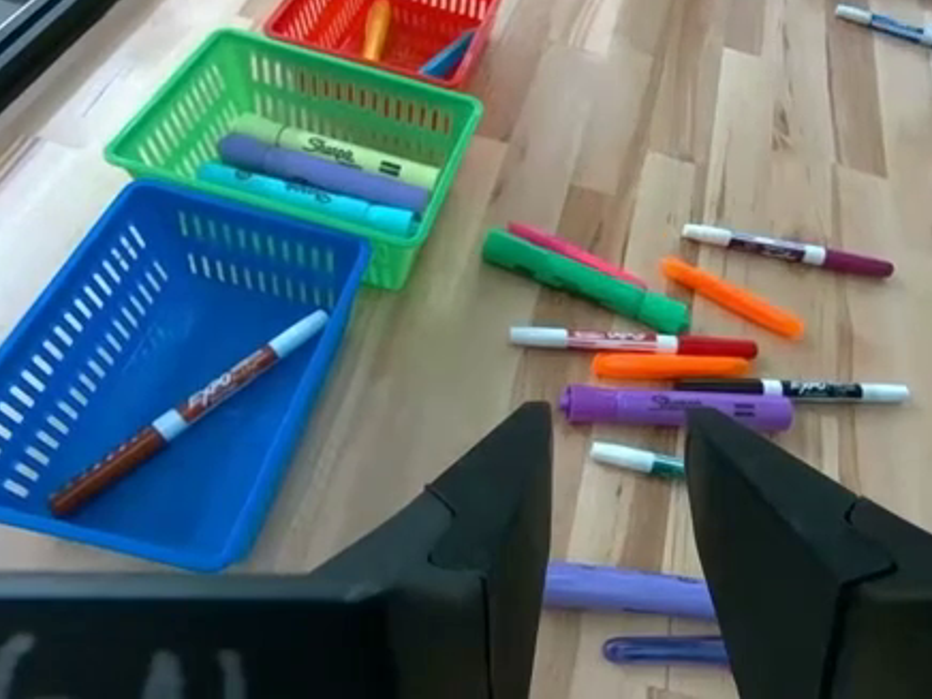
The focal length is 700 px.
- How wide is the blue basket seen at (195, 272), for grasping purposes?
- around 11.6 cm
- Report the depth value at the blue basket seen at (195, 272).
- around 34.6 cm
